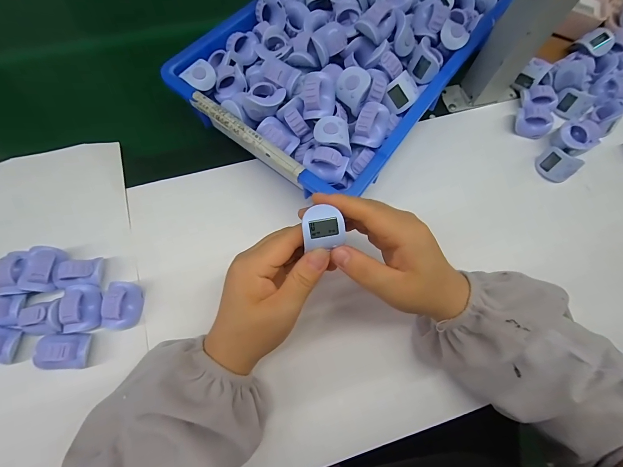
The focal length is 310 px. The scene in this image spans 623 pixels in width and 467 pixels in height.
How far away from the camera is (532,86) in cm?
39.5

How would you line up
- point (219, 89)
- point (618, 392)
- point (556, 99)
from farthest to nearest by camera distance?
point (556, 99) → point (219, 89) → point (618, 392)

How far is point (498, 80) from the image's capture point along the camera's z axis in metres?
0.365

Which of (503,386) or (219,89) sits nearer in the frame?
(503,386)

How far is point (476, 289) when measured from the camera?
24.5 cm

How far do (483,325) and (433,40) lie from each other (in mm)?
291

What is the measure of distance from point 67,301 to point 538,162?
1.691 feet

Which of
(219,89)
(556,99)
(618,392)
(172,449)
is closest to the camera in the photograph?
(172,449)

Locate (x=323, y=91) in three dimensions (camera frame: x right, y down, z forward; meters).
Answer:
(0.012, -0.135, 0.295)

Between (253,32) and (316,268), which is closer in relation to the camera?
(316,268)

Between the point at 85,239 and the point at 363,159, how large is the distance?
1.019 feet

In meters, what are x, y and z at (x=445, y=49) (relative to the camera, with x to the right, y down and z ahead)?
(0.141, -0.194, 0.329)

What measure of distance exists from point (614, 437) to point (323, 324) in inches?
9.21

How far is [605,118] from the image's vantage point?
1.271 ft

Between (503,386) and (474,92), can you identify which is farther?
(474,92)

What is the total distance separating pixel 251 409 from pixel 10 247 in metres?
0.320

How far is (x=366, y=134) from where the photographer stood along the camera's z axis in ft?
0.945

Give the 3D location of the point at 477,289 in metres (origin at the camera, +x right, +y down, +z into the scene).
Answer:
(0.132, 0.044, 0.246)

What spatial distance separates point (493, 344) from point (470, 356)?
0.020 meters

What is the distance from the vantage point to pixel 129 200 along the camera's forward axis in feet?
1.090

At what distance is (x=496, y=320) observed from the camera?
225 mm

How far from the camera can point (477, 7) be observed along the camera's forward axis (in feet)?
1.227

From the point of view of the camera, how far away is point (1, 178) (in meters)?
0.339
